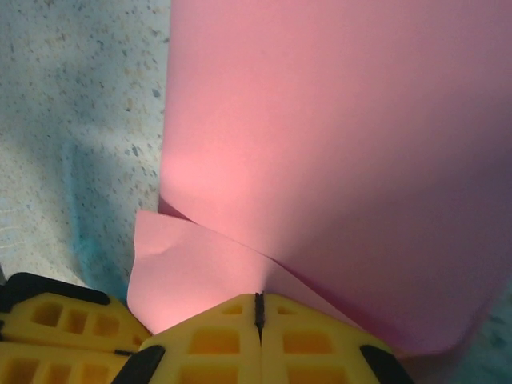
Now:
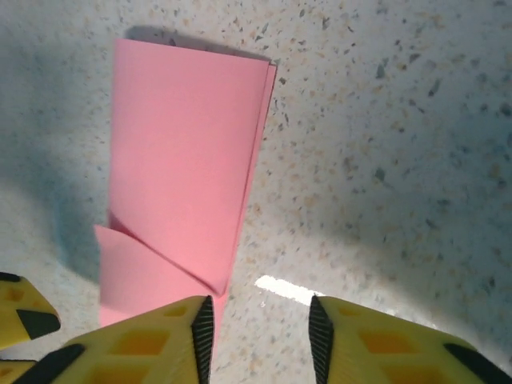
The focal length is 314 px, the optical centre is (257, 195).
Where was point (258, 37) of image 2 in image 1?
out of view
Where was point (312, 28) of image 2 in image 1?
out of view
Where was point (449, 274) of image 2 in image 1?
out of view
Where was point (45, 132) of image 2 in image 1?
[57, 37]
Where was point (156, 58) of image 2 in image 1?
out of view
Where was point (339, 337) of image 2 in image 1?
on the gripper
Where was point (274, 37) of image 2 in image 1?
out of view
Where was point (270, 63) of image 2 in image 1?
out of view
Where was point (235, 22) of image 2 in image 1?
out of view
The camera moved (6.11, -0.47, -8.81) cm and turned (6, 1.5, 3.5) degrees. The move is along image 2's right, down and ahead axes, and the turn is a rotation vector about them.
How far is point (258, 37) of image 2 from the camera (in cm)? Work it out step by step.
Same point in image 1: out of view, so can't triangulate
Depth: about 11.8 cm
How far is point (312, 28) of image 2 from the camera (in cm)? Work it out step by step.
Same point in image 1: out of view, so can't triangulate
Depth: about 10.5 cm
